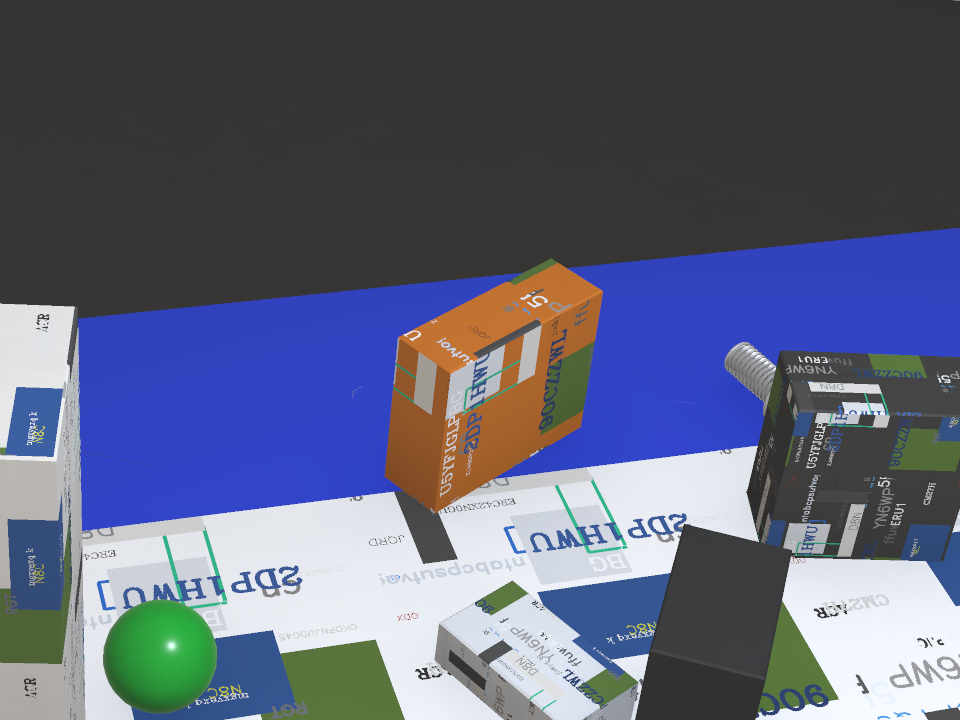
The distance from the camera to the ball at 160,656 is 73.1 centimeters.
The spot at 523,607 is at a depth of 78.7 centimeters.
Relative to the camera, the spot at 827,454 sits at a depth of 82.1 centimeters.
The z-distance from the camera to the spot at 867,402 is 81.5 centimeters.
